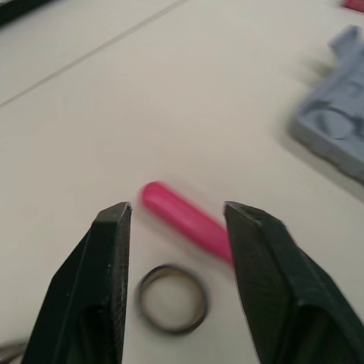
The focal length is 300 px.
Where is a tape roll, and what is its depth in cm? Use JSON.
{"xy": [172, 299], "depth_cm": 18.1}
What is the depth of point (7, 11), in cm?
30.9
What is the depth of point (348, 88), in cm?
26.3
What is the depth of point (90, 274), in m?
0.064
